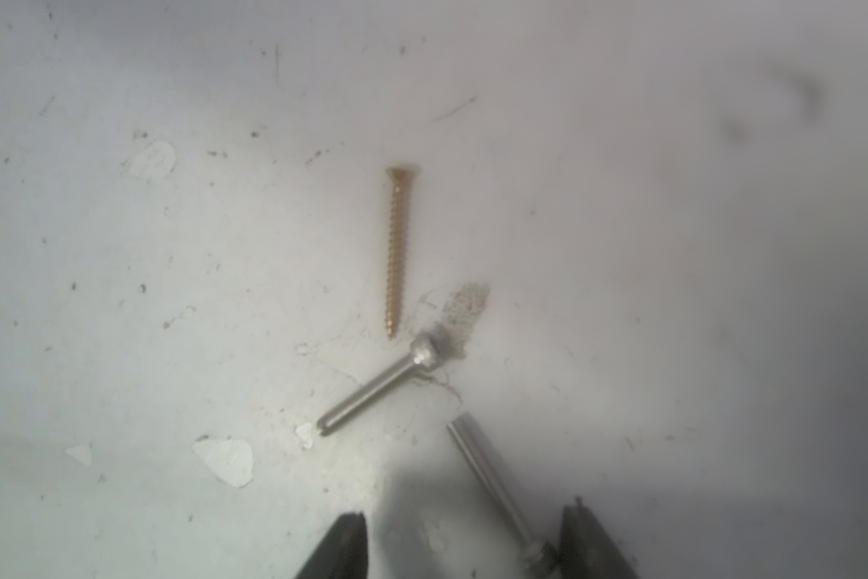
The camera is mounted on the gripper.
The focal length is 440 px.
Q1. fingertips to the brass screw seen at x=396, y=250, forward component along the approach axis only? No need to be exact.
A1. about 41 mm

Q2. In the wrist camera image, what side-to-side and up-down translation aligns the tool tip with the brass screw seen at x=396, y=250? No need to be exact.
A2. left: 14 mm, up: 44 mm

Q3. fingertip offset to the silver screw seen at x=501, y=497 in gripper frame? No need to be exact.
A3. right: 11 mm, up: 0 mm, forward: 8 mm

